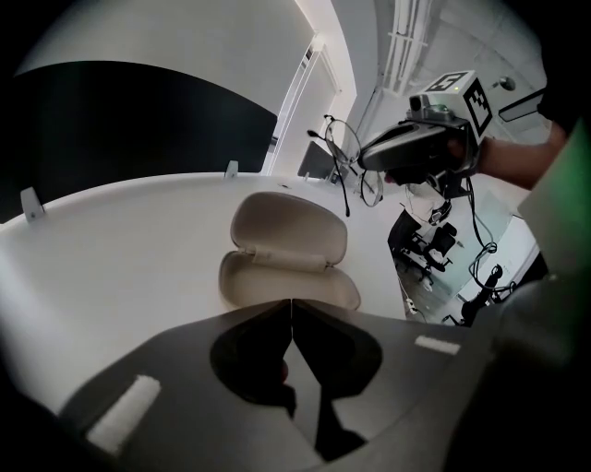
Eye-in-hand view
[request] How far is the spot at pixel (280, 111) from me, looking through this camera in inches?
[reply] 28.7 inches
[request] How far is the spot at pixel (295, 111) from me, looking through this camera in inches?
[reply] 32.6 inches
[request] How far is the spot at pixel (390, 268) from me, looking through this camera in inches?
[reply] 13.0 inches
[request] How far is the spot at pixel (400, 161) from me, looking through this camera in inches?
[reply] 4.4 inches
[request] How far is the spot at pixel (203, 216) from me, looking through this camera in inches?
[reply] 8.4 inches
